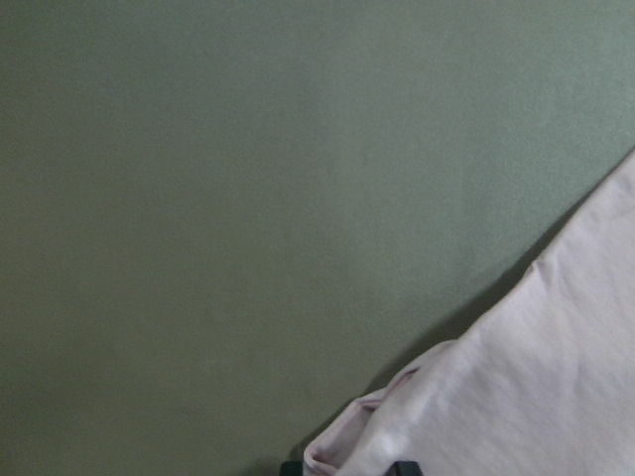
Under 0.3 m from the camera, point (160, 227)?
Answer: yep
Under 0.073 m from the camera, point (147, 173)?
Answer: nope
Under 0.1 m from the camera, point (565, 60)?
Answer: nope
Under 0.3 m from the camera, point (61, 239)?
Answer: yep
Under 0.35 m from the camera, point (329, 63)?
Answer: yep
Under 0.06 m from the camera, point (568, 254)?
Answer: nope
